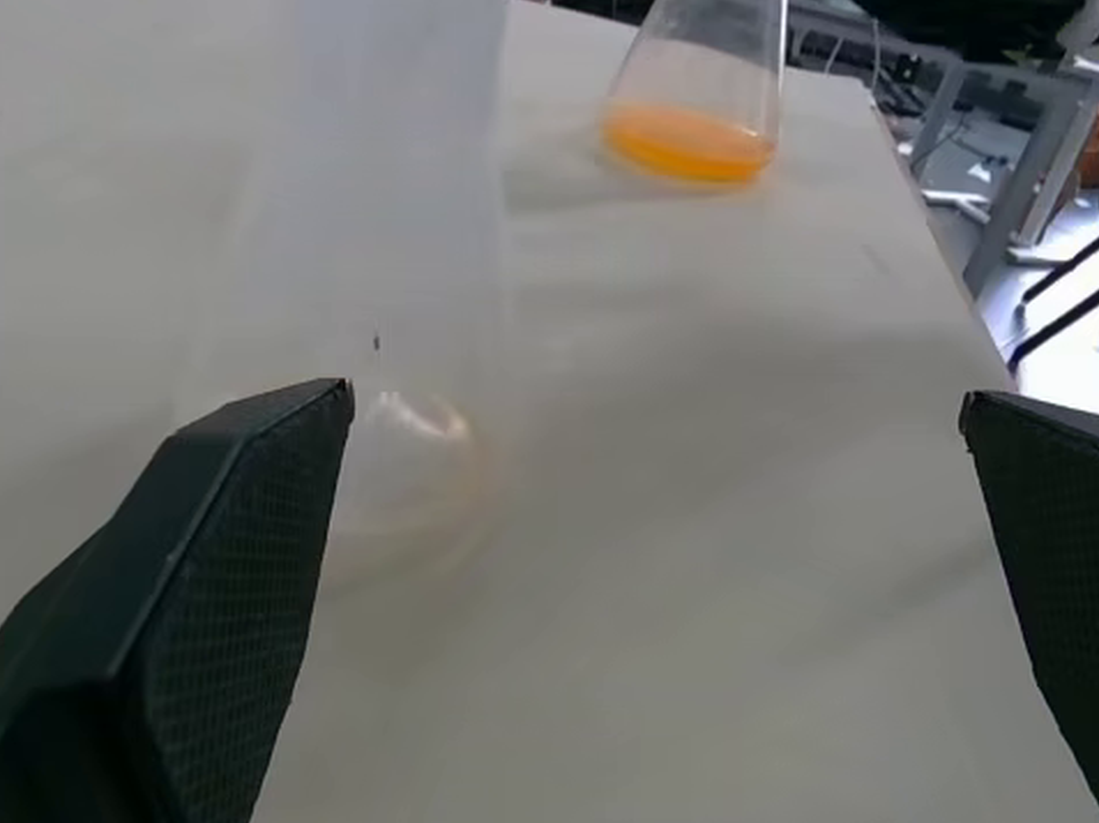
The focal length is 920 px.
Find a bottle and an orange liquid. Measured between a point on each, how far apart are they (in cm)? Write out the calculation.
Bottle: at (694, 100), depth ~ 46.0 cm
Orange liquid: at (673, 141), depth ~ 47.7 cm
Offset in the image plane ~ 1.9 cm
Depth offset = 47.7 - 46.0 = 1.7 cm
Distance = sqrt(offset in the image plane**2 + depth offset**2) = sqrt(1.9**2 + 1.7**2) = 2.5 cm
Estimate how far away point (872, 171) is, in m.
0.564
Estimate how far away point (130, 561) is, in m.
0.063
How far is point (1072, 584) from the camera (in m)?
0.078
